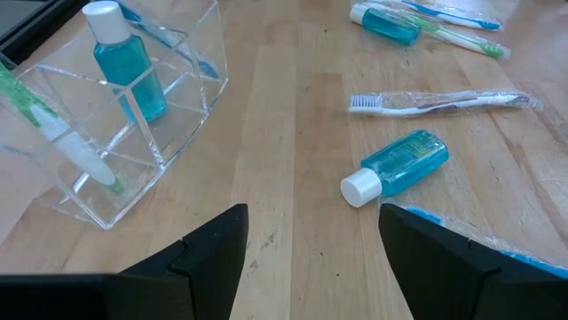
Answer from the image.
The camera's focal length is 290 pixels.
The white cap seen at column 361, row 186 is approximately three centimetres in width.
The real width of the small blue bottle seen at column 405, row 161 is roughly three centimetres.
Between the white cap seen at column 361, row 186 and the blue-and-white toothbrush seen at column 477, row 23, the lens is nearest to the white cap.
